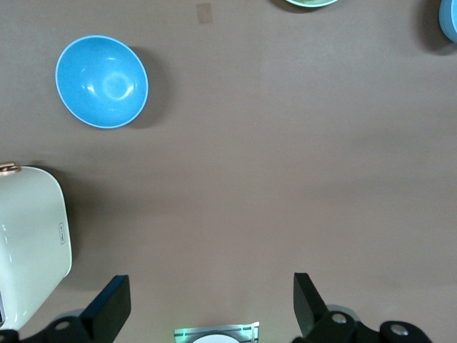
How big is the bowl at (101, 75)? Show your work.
True span: about 13.4 cm
Edge pixels: (71, 112), (132, 51)
Span in pixels = sqrt((132 - 71)^2 + (112 - 51)^2) = 86 px
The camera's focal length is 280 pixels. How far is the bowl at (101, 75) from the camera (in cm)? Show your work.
Depth = focal length * true span / span in pixels = 280 * 13.4 / 86 = 43.6 cm
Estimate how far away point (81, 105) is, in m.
0.44
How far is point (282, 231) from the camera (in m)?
0.57
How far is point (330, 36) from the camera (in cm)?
47.9
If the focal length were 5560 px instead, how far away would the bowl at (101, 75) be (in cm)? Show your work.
Depth = focal length * true span / span in pixels = 5560 * 13.4 / 86 = 866.3 cm
